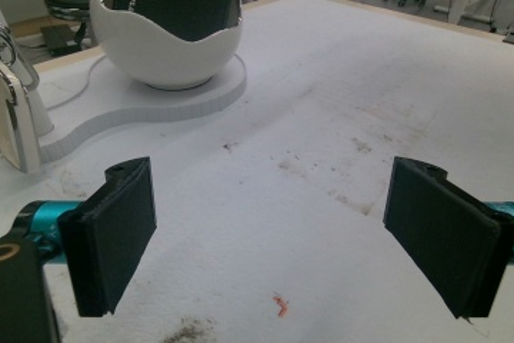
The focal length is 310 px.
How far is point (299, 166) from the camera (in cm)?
25.0
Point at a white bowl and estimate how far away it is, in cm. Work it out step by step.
Location: (174, 63)
Edge pixels: (98, 39), (229, 58)
Size in the image = sqrt((229 - 98)**2 + (58 - 39)**2) = 132 px
Actual size ~ 11.4 cm
Distance = focal length * actual size / size in the image = 310 * 11.4 / 132 = 26.8 cm
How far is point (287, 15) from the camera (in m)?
0.570
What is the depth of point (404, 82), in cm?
37.5
